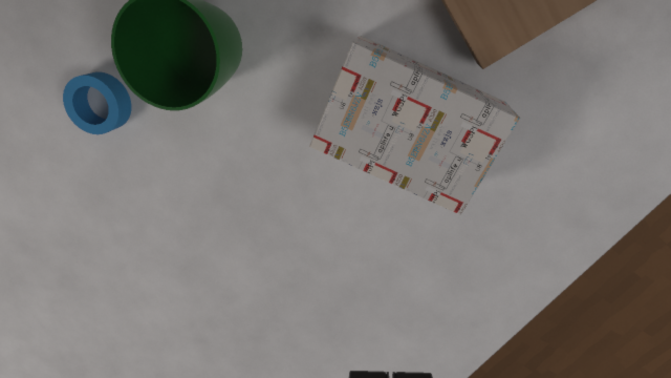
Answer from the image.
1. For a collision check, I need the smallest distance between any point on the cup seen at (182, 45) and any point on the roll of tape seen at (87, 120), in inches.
1.9
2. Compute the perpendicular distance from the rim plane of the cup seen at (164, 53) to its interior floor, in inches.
2.2
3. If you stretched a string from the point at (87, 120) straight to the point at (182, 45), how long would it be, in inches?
4.3
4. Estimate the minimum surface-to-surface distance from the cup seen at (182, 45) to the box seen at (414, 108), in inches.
2.9
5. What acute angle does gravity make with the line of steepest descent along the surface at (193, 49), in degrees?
90
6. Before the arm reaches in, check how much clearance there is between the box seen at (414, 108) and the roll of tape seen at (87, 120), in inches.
6.6
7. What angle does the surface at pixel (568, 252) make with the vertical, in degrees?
90
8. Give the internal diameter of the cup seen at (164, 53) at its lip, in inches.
2.8
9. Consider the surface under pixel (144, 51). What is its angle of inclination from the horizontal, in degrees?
83
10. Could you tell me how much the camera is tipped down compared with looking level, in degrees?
66
